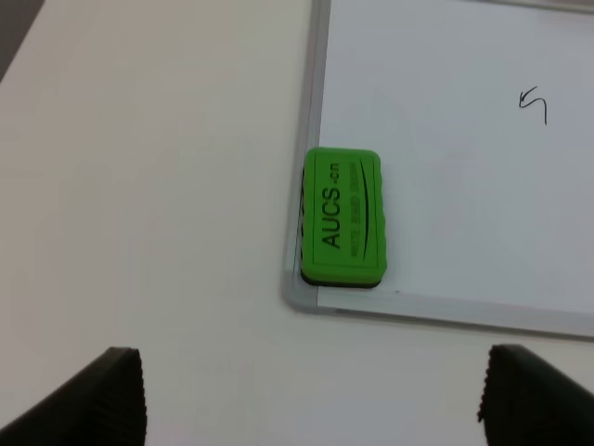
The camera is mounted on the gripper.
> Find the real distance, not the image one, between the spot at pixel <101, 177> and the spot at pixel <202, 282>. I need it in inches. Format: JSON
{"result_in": 4.6}
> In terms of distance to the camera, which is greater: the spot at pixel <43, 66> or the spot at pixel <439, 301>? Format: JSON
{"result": "spot at pixel <43, 66>"}
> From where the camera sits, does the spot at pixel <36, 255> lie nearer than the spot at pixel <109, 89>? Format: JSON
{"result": true}
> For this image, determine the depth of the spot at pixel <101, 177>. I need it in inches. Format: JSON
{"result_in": 16.8}
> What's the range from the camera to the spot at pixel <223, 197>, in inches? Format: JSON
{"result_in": 16.7}
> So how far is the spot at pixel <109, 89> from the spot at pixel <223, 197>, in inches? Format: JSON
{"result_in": 5.6}
